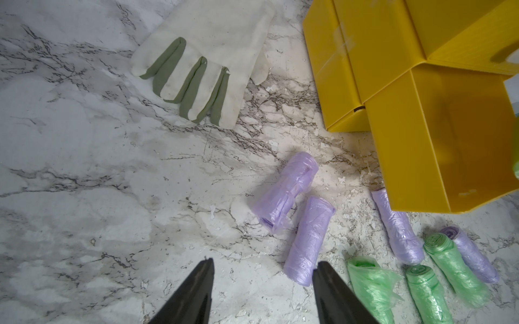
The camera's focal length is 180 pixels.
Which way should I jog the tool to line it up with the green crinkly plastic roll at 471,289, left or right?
right
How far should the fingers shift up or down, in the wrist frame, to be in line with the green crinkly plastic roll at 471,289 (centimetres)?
down by 20 cm
